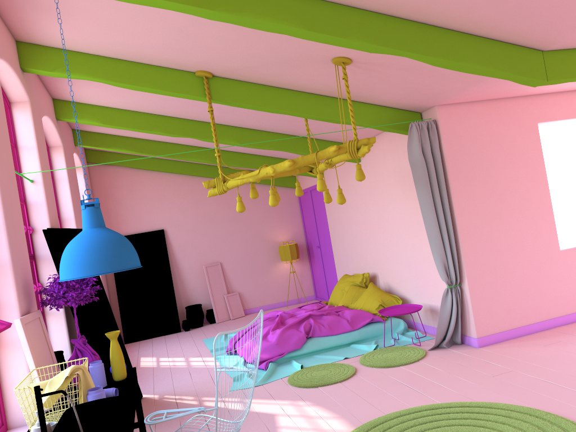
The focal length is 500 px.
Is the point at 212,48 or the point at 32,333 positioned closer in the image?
the point at 32,333

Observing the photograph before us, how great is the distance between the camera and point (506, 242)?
20.1 ft

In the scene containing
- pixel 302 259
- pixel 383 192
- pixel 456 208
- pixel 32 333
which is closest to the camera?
pixel 32 333

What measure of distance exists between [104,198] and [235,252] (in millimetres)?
3040

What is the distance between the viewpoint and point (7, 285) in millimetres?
3592

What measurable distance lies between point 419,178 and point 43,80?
4822 mm

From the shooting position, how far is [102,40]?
4883 millimetres

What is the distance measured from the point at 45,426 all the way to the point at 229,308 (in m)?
8.39

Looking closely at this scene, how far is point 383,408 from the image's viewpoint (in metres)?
4.60

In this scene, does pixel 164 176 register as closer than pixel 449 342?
No

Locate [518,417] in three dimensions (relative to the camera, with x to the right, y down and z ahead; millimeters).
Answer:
(1771, 1506, 3835)

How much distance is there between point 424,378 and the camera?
521cm

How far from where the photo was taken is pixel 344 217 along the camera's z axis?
365 inches

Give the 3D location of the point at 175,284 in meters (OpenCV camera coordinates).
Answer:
(-2.46, 1.37, 10.89)

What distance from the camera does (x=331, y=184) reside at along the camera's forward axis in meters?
9.64

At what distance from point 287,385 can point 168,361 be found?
2.96 meters

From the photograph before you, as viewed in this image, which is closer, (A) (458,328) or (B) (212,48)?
(B) (212,48)

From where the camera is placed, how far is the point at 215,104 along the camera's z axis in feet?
21.8

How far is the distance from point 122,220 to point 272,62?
673 cm

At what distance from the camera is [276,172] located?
4970mm

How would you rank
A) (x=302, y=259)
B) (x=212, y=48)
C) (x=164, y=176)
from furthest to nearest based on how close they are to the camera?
(x=302, y=259) → (x=164, y=176) → (x=212, y=48)

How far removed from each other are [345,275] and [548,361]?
4.28 metres

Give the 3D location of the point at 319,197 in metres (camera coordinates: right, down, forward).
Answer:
(0.65, -0.50, 10.44)
